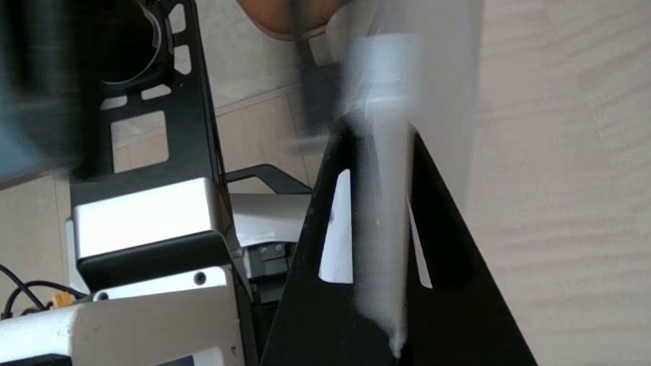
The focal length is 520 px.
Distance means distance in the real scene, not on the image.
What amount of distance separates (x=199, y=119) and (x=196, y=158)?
0.04 metres

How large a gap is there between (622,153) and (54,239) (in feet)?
4.37

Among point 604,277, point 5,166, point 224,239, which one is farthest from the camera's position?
point 5,166

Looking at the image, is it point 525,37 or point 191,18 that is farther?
point 191,18

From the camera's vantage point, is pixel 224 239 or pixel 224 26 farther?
pixel 224 26

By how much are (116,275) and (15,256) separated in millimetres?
1004

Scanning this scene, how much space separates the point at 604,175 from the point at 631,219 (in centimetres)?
2.6

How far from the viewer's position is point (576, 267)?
0.27 metres

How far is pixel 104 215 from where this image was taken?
1.689ft

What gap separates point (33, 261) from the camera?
1.31 meters

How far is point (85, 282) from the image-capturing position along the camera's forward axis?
0.52 meters

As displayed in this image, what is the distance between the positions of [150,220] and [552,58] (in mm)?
385

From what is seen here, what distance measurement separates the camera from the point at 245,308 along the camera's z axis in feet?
1.71

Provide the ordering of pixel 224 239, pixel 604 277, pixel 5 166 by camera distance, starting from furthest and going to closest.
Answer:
pixel 5 166 → pixel 224 239 → pixel 604 277

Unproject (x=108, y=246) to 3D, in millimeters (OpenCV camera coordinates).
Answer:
(-209, 60, 505)

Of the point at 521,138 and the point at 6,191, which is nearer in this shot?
the point at 521,138

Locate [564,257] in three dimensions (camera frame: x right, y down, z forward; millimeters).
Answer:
(125, 39, 271)

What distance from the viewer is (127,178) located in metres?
0.52

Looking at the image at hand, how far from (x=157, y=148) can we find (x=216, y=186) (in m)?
0.09

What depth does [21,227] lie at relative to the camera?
1.34 meters

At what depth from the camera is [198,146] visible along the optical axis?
520mm

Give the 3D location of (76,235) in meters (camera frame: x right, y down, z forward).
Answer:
(-0.245, 0.051, 0.513)

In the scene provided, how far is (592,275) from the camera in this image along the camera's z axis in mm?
266
